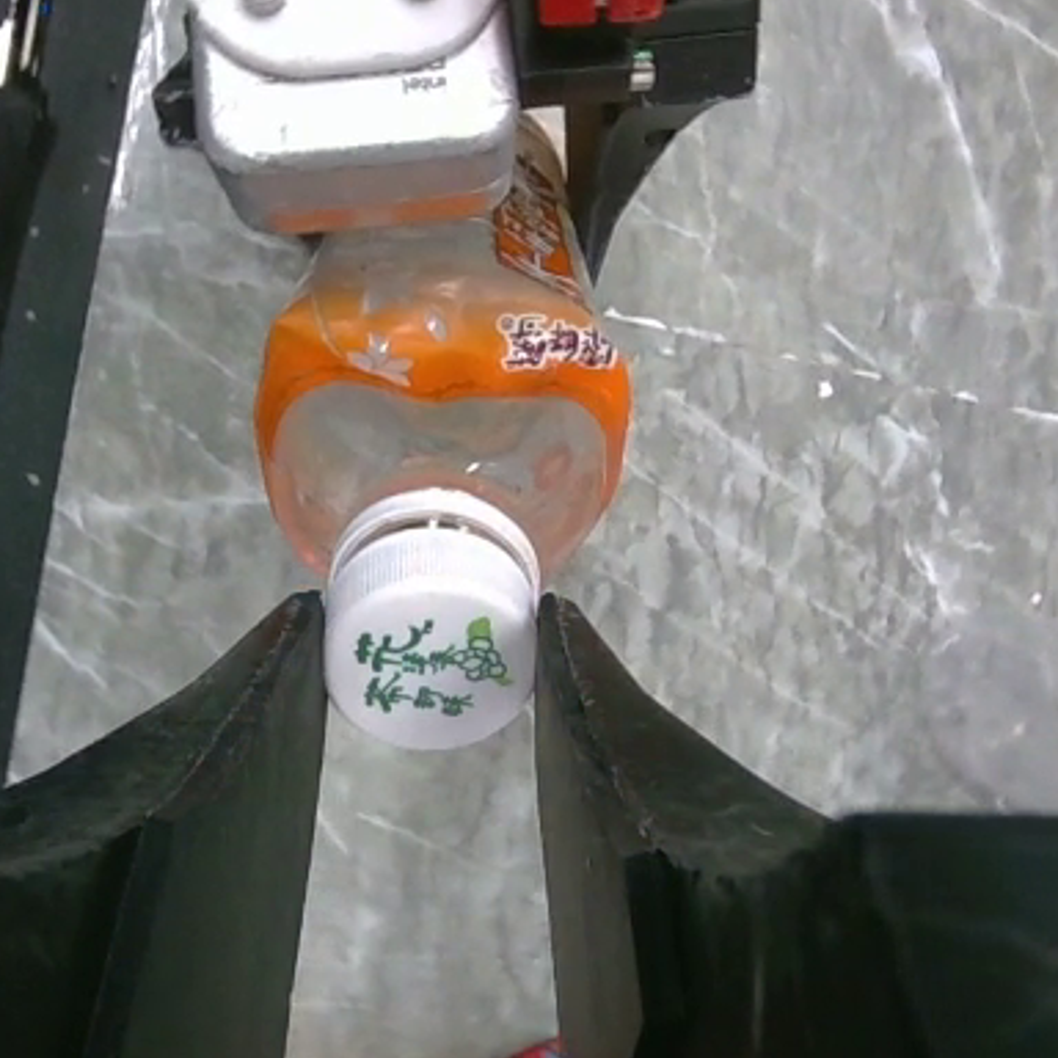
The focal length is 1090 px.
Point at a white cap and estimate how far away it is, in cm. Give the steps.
Location: (431, 593)
Endpoints: (432, 491), (432, 748)
Apparent span = 748 - 491 = 257 px
Real span ≈ 3.6 cm
Depth = focal length × real span / apparent span = 1090 × 3.6 / 257 = 15.3 cm
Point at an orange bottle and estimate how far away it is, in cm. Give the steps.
Location: (442, 400)
Endpoints: (270, 502), (630, 389)
Apparent span = √((630 - 270)² + (502 - 389)²) = 377 px
Real span ≈ 6.9 cm
Depth = focal length × real span / apparent span = 1090 × 6.9 / 377 = 19.9 cm
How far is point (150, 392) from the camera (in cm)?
35.4
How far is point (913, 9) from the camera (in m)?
0.379
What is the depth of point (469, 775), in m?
0.387
